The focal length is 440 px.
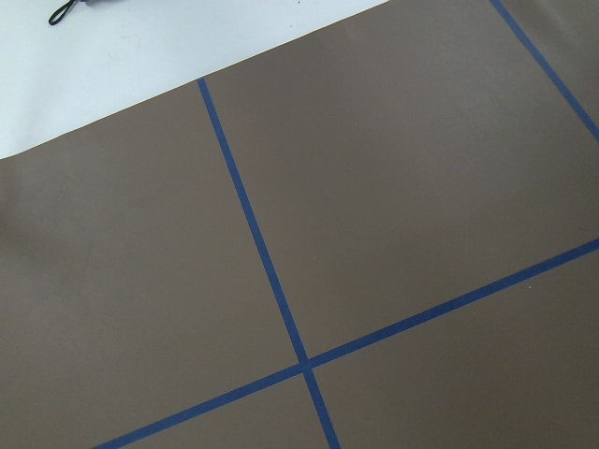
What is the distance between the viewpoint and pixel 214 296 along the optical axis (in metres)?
0.487

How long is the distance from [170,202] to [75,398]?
0.241 metres

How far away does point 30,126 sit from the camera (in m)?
0.729

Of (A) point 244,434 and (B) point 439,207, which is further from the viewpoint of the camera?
(B) point 439,207

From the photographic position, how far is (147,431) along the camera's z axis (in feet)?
1.468

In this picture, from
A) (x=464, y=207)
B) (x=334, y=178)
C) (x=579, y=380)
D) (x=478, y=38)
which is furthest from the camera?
(x=478, y=38)

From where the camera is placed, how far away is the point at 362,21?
0.588 metres

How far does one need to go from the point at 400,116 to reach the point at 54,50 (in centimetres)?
64.3

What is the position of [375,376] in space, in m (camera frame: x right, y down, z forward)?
(0.076, 0.150, 0.437)

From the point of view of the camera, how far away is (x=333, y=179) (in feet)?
1.690

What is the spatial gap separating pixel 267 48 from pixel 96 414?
1.917 feet

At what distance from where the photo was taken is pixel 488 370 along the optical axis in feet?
1.393

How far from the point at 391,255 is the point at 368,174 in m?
0.102

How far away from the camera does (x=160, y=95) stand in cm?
59.1

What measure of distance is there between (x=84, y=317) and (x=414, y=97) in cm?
47.1

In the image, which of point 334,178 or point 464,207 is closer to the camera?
point 464,207

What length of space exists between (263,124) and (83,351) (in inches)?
13.35

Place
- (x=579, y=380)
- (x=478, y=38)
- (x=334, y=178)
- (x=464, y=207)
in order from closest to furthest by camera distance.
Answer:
(x=579, y=380) → (x=464, y=207) → (x=334, y=178) → (x=478, y=38)

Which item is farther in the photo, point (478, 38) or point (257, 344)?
point (478, 38)

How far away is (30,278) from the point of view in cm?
52.5

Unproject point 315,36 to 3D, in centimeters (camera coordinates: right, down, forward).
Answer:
(2.2, -25.9, 59.0)

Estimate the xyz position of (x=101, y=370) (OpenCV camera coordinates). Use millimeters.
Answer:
(-217, 157, 475)

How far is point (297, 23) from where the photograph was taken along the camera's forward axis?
733mm
